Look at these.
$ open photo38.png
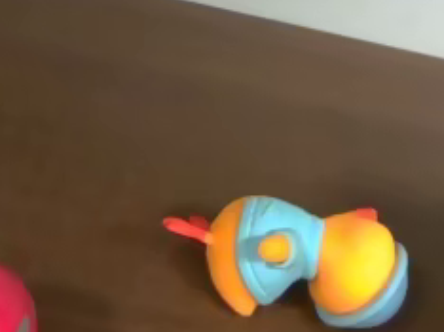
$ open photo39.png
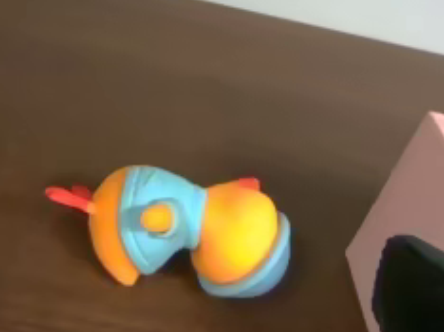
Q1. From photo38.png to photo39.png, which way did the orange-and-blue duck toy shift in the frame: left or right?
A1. Left.

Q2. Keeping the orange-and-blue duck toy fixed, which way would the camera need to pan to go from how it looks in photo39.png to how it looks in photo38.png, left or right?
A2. Left.

